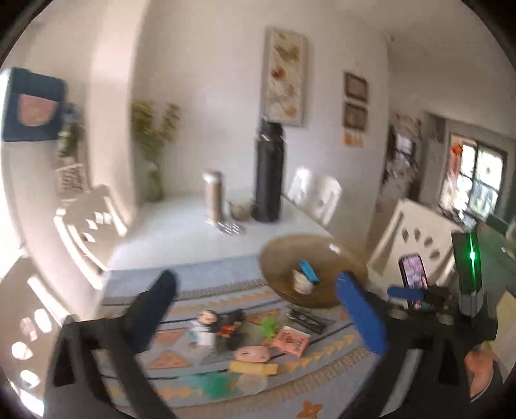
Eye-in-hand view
Width-wise, the tall black flask seen at (269, 143) comes in at 4 inches.
